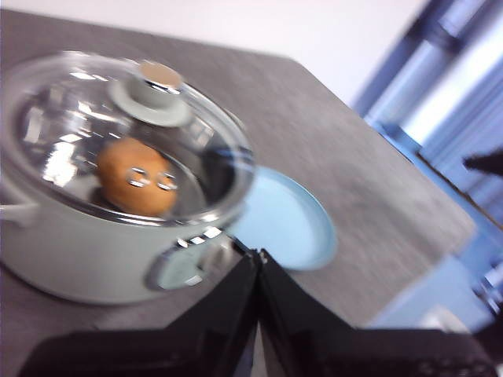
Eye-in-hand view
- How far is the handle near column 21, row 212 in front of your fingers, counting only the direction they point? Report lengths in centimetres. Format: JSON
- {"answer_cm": 11.0}
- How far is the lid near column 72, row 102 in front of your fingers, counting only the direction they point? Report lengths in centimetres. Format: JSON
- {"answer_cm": 26.1}
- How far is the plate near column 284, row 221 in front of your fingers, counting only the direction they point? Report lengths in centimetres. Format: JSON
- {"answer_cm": 38.3}
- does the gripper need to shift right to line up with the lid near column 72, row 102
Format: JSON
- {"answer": false}
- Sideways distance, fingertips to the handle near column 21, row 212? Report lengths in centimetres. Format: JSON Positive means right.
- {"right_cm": -16.2}
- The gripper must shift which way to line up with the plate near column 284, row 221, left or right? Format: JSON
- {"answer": "right"}
